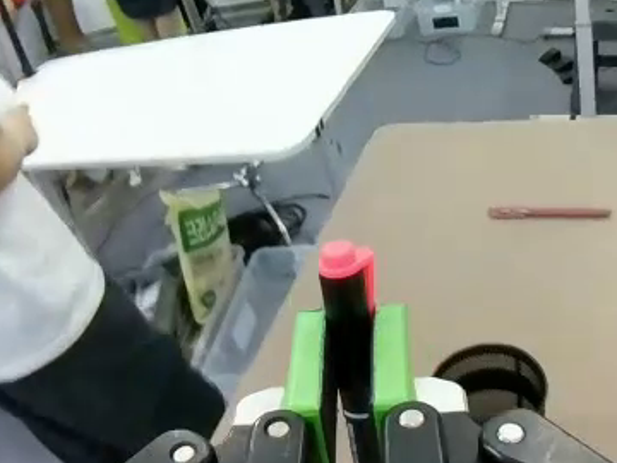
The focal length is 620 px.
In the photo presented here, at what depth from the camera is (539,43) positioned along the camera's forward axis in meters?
3.165

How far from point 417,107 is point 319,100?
78.01 inches

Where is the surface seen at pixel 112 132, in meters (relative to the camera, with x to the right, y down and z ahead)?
(-0.390, -0.190, 1.181)

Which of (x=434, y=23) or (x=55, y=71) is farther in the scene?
(x=434, y=23)

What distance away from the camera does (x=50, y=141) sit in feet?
4.091

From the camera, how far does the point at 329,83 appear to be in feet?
3.579

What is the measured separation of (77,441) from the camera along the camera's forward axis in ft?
3.599

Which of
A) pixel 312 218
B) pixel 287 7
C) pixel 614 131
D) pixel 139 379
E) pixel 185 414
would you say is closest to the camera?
pixel 614 131

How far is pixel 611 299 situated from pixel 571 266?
61 mm

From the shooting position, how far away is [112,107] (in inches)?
51.45

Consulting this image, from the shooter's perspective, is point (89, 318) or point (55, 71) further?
point (55, 71)

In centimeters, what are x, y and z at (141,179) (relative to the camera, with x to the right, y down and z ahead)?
(-83.6, -25.2, 303.0)

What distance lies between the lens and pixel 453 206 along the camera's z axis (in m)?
0.730

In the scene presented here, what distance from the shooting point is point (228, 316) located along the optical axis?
1.902m

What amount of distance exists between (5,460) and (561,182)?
1.885 metres

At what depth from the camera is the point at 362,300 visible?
14.4 cm

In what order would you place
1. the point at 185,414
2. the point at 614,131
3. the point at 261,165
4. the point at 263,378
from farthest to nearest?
the point at 261,165
the point at 185,414
the point at 614,131
the point at 263,378

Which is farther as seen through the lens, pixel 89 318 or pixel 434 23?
pixel 434 23

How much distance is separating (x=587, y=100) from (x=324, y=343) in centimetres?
250.4

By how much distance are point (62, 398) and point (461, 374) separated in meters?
0.731

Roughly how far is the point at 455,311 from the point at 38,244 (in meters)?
0.577

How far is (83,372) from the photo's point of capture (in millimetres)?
929

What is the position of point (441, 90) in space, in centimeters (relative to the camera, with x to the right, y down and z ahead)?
(66.4, -70.6, 301.4)
